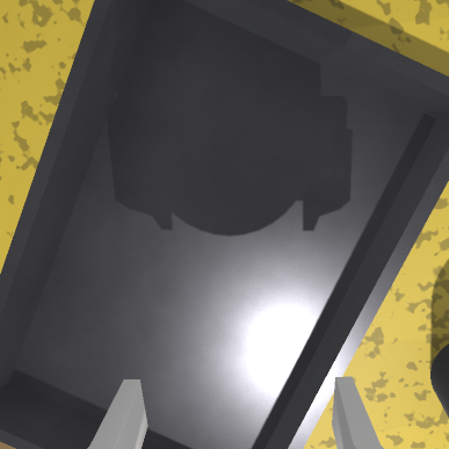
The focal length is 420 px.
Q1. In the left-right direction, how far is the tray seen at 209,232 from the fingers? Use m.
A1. Seen from the wrist camera, the tray seen at 209,232 is offset from the fingertips by 0.022 m to the left.

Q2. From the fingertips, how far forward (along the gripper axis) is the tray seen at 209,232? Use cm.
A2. In the pointing direction, the distance still to close between the jaws and the tray seen at 209,232 is 12.5 cm.

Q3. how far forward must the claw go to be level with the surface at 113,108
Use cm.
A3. Along the gripper's pointing direction, the surface at 113,108 lies ahead of the fingertips by 14.6 cm.

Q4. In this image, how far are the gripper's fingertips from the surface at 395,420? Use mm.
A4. The gap from the gripper tips to the surface at 395,420 is around 169 mm.

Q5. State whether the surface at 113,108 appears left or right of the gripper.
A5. To bring the tool in line with the surface at 113,108, nudge it left.

